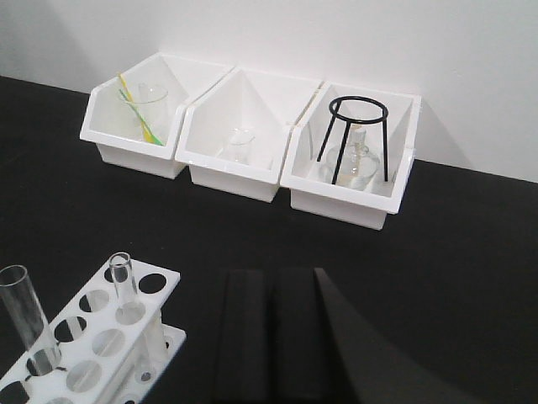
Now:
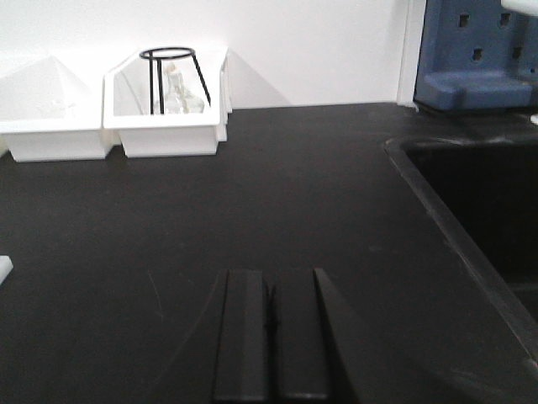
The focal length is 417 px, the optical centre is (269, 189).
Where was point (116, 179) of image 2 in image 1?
[279, 239]
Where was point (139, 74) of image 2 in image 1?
[321, 114]
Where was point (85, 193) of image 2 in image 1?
[250, 250]
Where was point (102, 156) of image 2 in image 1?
[269, 200]
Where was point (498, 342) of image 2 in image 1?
out of view
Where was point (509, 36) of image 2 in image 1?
out of view
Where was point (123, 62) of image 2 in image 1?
[310, 102]
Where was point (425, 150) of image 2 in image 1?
out of view
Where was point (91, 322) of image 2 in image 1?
out of view
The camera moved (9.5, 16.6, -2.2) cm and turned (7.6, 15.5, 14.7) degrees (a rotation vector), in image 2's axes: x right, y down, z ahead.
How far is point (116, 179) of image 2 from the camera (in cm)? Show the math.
In image 1: (279, 239)
Lens distortion: small
Corrected for the turn = (279, 239) rotated by (-7.6, -15.5, -14.7) degrees = (185, 309)
Shift in y = 309 − 179 = 130 px
Pixels from centre = 309 − 189 = 120 px
Depth = (focal length × move down − pixels from centre × move ahead) / shift = (417 × 16.6 − 120 × (-2.2)) / 130 = (6922.2 − (-264)) / 130 = 7186.2 / 130 = 55.3 cm
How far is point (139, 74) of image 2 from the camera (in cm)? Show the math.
In image 1: (321, 114)
Lens distortion: small
Corrected for the turn = (321, 114) rotated by (-7.6, -15.5, -14.7) degrees = (195, 173)
Shift in y = 173 − 74 = 99 px
Pixels from centre = 173 − 189 = -16 px
Depth = (focal length × move down − pixels from centre × move ahead) / shift = (417 × 16.6 − (-16) × (-2.2)) / 99 = (6922.2 − 35.2) / 99 = 6887 / 99 = 69.6 cm
